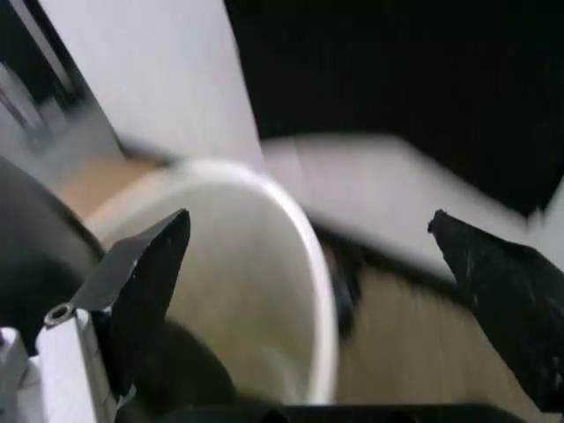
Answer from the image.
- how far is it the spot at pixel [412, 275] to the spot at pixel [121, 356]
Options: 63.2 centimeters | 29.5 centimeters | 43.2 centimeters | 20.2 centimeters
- 43.2 centimeters
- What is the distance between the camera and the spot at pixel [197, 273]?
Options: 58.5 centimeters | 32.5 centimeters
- 32.5 centimeters
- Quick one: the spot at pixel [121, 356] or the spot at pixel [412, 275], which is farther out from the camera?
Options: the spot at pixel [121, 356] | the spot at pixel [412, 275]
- the spot at pixel [412, 275]
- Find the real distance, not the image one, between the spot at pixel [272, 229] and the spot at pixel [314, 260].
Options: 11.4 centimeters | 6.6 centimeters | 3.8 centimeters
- 6.6 centimeters
